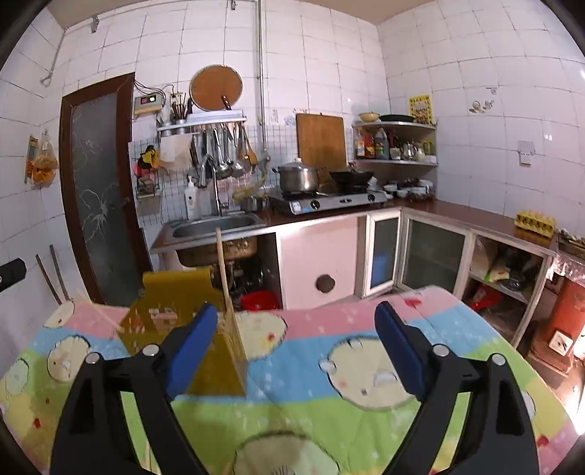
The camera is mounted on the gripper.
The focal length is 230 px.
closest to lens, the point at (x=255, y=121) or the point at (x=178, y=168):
the point at (x=178, y=168)
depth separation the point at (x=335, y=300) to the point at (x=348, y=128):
0.27 metres
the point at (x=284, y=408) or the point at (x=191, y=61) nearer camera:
the point at (x=284, y=408)
